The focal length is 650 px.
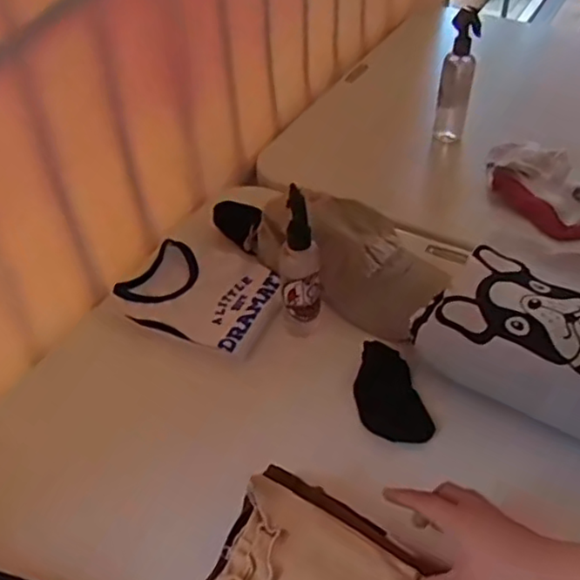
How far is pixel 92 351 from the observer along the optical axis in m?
0.77

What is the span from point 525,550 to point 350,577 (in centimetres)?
13.9

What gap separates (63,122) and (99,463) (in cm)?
37.6

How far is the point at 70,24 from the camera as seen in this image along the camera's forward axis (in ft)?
2.21

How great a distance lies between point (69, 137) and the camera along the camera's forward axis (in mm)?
737

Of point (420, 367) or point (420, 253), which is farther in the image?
point (420, 253)

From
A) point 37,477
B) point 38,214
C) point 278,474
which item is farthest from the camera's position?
point 38,214

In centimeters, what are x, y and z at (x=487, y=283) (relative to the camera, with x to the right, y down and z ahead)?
(21.9, -0.5, 72.1)

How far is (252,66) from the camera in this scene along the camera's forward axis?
1.02 metres

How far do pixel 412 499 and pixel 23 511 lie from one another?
384 mm

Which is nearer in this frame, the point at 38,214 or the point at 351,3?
the point at 38,214

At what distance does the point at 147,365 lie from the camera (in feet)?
2.44

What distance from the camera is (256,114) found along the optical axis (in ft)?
3.54

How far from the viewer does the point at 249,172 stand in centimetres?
106.6

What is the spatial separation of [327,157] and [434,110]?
7.73 inches

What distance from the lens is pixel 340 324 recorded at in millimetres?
794

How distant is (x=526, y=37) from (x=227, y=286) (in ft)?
3.06

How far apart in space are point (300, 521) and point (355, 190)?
0.64 m

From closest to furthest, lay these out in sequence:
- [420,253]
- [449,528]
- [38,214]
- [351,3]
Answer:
[449,528] → [38,214] → [420,253] → [351,3]

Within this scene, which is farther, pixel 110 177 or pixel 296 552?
pixel 110 177

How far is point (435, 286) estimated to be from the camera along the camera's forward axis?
79.4 cm

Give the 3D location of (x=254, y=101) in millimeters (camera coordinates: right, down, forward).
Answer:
(-58, -303, 1059)

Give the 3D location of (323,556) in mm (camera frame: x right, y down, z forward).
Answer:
(27, 222, 527)
